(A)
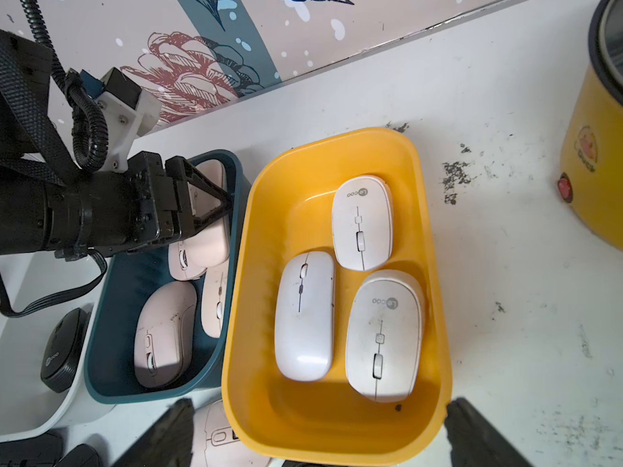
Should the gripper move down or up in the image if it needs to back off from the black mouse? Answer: up
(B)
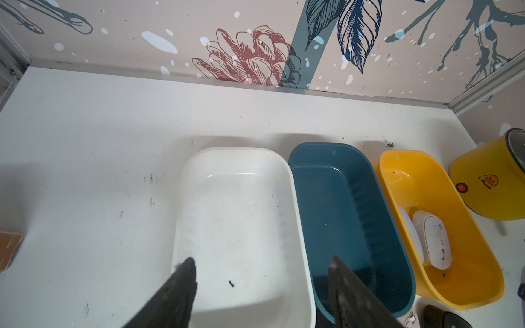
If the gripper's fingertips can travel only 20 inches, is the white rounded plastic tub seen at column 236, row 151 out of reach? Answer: no
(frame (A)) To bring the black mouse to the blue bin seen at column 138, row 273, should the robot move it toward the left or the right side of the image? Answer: right
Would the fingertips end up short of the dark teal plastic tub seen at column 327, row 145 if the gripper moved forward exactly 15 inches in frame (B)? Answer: no
